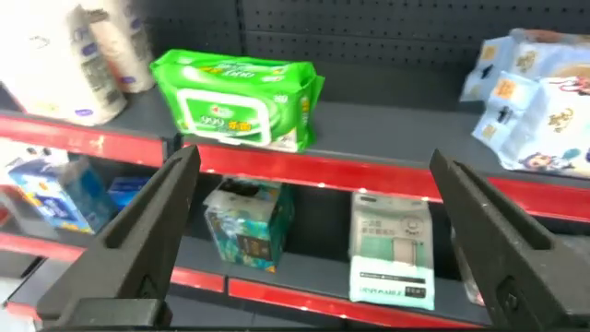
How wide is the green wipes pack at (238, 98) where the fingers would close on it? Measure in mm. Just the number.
117
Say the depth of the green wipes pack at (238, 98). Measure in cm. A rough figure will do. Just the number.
37
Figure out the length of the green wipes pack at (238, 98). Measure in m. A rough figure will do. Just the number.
0.21
